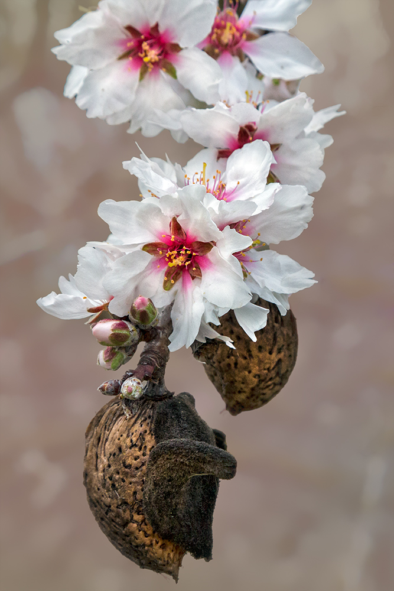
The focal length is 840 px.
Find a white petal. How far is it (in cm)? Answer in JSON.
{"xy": [282, 57], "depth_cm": 18.9}
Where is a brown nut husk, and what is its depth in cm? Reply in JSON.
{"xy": [155, 479], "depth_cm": 16.1}
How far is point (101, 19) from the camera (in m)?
0.177
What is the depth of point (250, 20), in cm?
18.9
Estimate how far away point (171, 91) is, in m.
0.185
